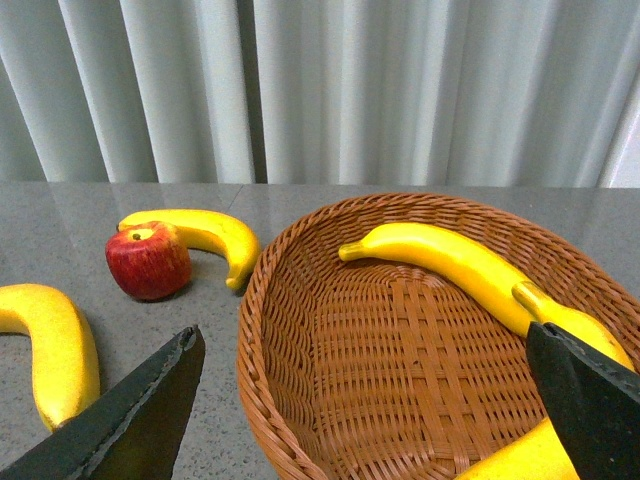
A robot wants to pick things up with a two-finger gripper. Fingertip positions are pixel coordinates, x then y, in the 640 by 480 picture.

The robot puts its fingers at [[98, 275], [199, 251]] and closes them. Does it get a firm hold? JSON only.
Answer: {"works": true}

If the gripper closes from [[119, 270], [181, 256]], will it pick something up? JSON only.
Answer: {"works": false, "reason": "too_narrow"}

